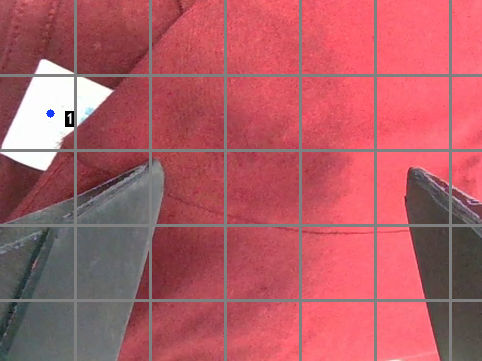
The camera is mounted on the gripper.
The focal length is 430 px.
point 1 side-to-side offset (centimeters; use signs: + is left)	+7.0
